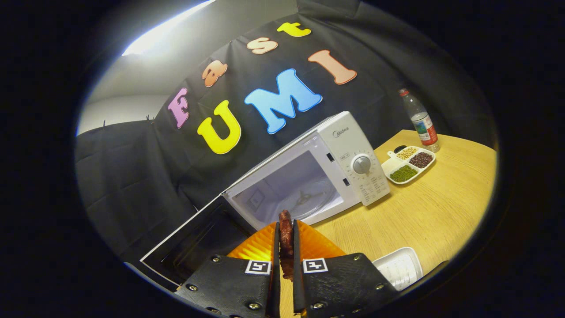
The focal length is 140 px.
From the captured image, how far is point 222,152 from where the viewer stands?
2.671ft

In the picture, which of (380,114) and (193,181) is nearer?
(380,114)

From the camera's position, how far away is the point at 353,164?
0.263m

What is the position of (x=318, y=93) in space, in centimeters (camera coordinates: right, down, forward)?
(15.7, -41.5, 64.1)

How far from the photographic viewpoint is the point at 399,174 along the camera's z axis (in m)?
0.303

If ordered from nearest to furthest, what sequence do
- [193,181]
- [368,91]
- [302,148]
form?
[302,148]
[368,91]
[193,181]

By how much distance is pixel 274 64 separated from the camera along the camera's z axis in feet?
2.116

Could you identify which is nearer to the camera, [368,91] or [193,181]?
[368,91]

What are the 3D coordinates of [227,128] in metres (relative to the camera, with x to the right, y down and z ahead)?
(-0.347, -0.245, 0.776)

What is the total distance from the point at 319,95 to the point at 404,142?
0.479 meters

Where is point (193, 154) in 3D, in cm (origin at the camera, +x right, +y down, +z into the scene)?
(-64.7, -8.3, 85.6)

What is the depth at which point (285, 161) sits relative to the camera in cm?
29.0

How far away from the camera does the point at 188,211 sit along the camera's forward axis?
2.721 feet

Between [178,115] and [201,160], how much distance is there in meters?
0.488

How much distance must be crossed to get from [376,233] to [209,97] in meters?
1.102

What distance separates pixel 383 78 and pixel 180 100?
141.8 centimetres

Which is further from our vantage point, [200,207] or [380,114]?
[200,207]

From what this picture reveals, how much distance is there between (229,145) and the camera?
79.5cm

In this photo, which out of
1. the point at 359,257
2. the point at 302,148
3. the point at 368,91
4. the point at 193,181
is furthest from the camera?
the point at 193,181

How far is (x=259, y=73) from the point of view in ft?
2.206

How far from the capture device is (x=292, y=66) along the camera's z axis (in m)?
0.630

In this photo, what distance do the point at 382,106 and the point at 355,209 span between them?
629 mm

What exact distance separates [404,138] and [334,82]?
0.467m
